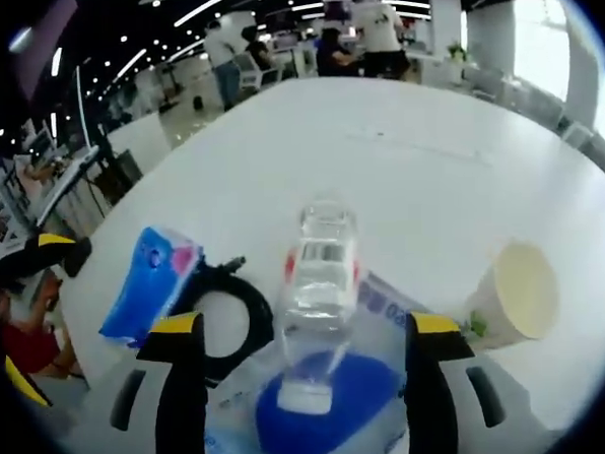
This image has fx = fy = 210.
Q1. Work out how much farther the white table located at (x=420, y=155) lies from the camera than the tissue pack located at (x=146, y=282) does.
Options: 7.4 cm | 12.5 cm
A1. 12.5 cm

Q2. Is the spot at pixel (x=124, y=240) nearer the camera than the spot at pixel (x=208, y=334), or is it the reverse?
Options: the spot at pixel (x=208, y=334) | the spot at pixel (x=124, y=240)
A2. the spot at pixel (x=208, y=334)

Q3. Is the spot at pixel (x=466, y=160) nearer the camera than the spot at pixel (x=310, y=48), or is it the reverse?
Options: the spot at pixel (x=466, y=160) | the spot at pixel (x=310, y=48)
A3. the spot at pixel (x=466, y=160)

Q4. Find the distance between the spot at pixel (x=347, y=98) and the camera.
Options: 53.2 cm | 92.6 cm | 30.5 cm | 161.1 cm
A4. 53.2 cm

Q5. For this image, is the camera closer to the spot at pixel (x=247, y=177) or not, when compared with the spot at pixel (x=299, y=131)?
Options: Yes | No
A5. Yes

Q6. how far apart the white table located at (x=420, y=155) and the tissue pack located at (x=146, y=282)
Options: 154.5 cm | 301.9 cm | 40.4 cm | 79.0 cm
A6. 40.4 cm

